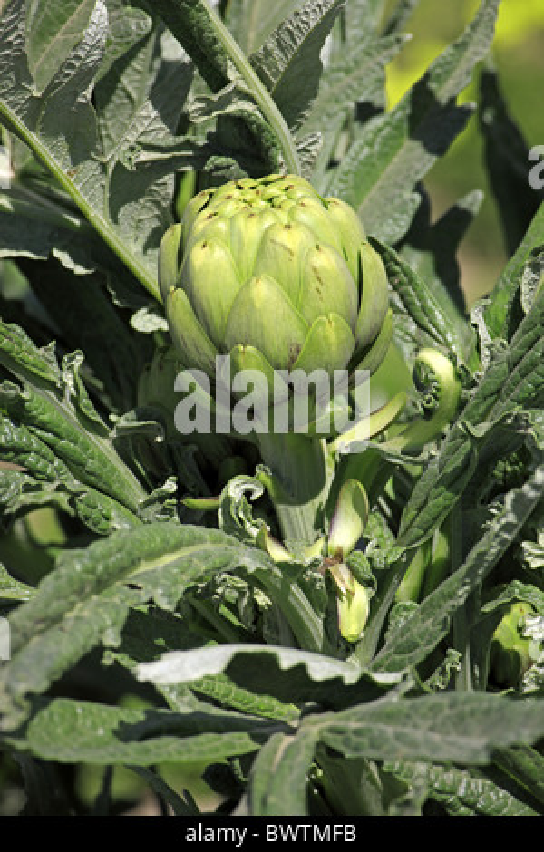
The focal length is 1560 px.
Which has the larger distance to the camera, the green leaf near (227, 653) or the artichoke stem near (296, 483)? the artichoke stem
Could you estimate how far the green artichoke near (274, 280) is from the camera (inches)? approx. 25.1 inches
Tell me how far into the scene pixel (222, 227) sits, measured from the camera. In inches, please. approx. 25.4 inches
Please tell me the depth of pixel (361, 316) as seen from the camera. In inches, please. approx. 26.1 inches
